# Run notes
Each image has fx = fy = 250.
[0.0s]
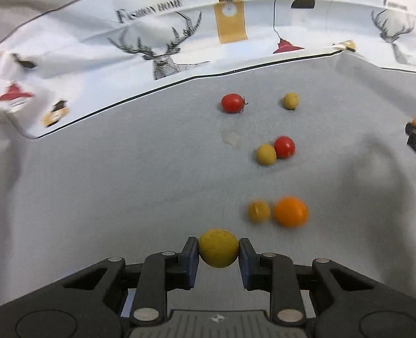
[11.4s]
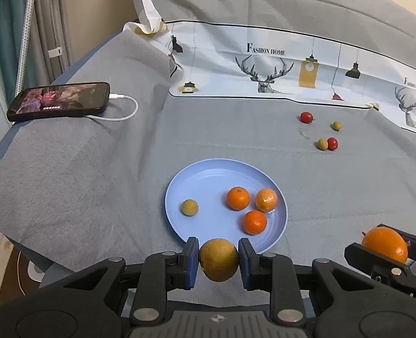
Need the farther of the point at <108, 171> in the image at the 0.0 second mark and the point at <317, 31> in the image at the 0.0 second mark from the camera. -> The point at <317, 31> in the image at the 0.0 second mark is farther.
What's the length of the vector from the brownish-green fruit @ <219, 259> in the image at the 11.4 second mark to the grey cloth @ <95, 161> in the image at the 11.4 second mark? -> Estimated: 23.3 cm.
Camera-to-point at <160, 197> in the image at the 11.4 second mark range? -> It's 39.3 cm away.
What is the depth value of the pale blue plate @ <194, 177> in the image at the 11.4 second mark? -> Looks like 42.8 cm.
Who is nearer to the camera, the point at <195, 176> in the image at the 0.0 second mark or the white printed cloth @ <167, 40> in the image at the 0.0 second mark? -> Pretty sure it's the point at <195, 176> in the image at the 0.0 second mark.
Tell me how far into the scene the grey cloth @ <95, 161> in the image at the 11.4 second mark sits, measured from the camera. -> Roughly 29.1 cm from the viewpoint.
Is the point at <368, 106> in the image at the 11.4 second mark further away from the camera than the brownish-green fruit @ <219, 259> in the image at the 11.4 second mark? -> yes
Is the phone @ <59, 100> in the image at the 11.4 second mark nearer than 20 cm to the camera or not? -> no
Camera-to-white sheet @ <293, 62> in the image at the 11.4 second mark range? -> It's about 70.1 cm away.
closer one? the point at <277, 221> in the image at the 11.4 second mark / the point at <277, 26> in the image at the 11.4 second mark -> The point at <277, 221> in the image at the 11.4 second mark is closer to the camera.
